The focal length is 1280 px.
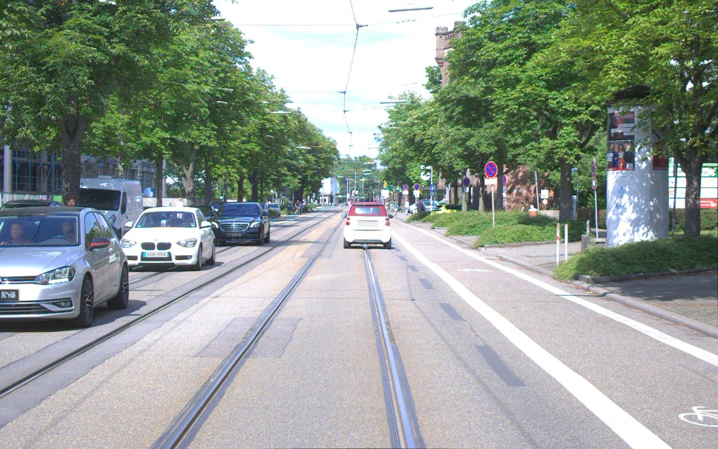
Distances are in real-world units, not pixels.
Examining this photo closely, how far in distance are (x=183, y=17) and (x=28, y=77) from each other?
707 cm

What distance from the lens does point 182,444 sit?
26.3ft

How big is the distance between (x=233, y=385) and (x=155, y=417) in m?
1.71

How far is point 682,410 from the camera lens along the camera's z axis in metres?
9.57

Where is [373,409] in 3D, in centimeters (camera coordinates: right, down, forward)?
(12, 137, 933)

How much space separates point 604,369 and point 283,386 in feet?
10.6

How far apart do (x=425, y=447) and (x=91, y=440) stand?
2099 millimetres

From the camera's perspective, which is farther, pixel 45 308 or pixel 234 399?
pixel 45 308

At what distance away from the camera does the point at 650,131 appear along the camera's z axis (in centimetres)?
3164

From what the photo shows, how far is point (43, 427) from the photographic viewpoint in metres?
8.55

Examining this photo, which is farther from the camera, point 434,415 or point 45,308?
point 45,308

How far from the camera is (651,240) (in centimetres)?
3169

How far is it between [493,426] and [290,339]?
5586mm

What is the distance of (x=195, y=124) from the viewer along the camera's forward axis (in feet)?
195

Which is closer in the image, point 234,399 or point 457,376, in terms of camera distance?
point 234,399

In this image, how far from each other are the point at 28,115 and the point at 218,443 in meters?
29.4

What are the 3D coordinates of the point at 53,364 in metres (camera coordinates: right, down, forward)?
(-2.78, 1.31, 11.76)

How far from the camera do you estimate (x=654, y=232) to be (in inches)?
1247

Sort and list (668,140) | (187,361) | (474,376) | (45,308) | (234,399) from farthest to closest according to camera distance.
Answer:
(668,140) > (45,308) > (187,361) > (474,376) > (234,399)

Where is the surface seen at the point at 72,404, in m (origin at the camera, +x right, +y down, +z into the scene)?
(-2.11, 1.36, 9.53)

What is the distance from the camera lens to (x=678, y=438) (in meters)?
8.37

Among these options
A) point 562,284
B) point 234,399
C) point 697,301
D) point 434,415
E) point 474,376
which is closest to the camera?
point 434,415

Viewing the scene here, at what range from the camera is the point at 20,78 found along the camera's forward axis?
36211mm
